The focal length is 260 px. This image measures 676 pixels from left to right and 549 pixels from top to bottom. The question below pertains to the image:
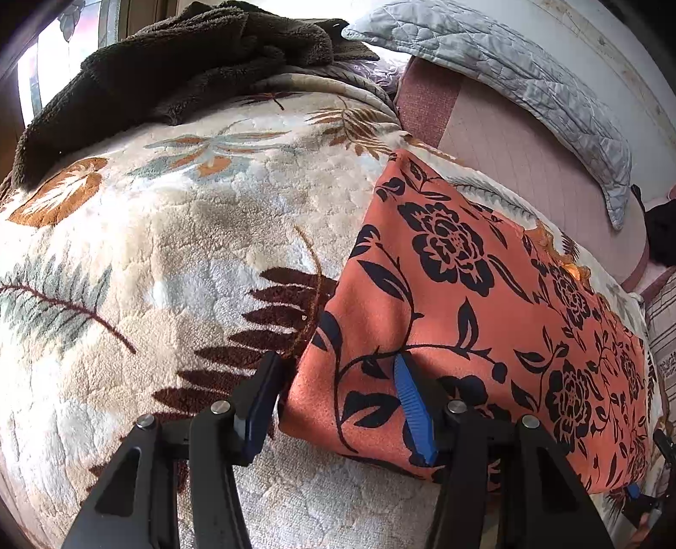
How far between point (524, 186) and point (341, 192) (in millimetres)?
392

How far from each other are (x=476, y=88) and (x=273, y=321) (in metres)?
0.470

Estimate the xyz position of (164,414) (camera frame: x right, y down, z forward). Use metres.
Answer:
(-0.077, 0.060, 0.085)

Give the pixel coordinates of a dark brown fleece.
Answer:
(174, 68)

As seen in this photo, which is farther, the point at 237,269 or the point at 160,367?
the point at 237,269

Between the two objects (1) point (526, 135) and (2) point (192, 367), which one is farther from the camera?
(1) point (526, 135)

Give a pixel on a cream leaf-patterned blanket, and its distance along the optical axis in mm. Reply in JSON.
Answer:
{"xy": [174, 235], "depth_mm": 127}

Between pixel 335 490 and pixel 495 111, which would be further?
pixel 495 111

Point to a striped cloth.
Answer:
[666,329]

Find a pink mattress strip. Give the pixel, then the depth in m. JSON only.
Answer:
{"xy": [529, 158], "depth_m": 0.344}

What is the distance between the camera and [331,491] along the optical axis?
0.290ft

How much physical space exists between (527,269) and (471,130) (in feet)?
1.038

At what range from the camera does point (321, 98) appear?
33.4 centimetres

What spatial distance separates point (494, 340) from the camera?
12.4 cm

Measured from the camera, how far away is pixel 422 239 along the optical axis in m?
0.156

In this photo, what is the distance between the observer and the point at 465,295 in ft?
0.455

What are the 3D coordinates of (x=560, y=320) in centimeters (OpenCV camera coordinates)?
(18.0, 3.3, 15.3)

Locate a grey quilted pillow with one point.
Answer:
[508,68]

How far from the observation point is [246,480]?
0.270 feet

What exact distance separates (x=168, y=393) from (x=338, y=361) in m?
0.079

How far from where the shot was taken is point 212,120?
0.250 meters

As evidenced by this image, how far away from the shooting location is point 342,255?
0.174 metres
